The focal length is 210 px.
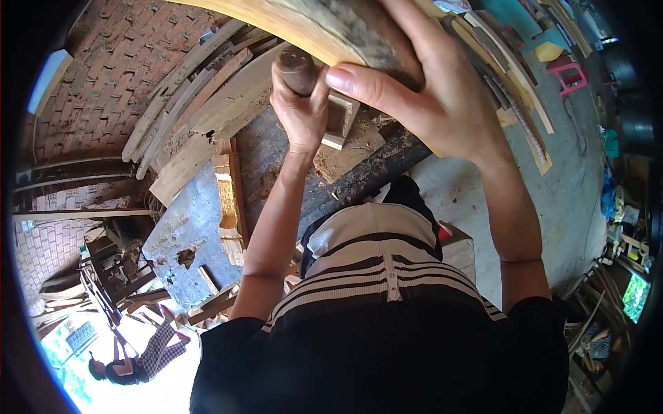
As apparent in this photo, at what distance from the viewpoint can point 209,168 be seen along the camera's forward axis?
1.996 ft

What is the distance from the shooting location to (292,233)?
1.049 ft

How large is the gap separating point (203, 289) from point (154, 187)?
2.121ft

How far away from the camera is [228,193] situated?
611 mm

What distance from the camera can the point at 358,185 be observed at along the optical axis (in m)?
0.597

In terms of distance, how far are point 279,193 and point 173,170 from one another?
3.189 feet

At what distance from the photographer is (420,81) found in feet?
0.347

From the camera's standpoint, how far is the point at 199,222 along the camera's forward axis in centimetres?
65.4

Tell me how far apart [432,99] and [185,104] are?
116.1 centimetres

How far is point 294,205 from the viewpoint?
0.990 ft

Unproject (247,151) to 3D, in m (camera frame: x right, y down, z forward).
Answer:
(-0.278, -0.177, 0.599)

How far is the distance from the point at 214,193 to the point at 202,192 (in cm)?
5.5

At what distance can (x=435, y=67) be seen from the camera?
9.0 centimetres

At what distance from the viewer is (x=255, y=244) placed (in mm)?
295

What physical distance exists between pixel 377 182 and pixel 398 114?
19.93 inches

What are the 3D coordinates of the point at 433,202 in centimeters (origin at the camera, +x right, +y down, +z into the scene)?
(60.6, -4.3, 125.7)

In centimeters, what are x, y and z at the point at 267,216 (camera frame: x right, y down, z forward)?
(-10.1, 1.1, 29.2)

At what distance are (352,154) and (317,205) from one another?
22.2cm
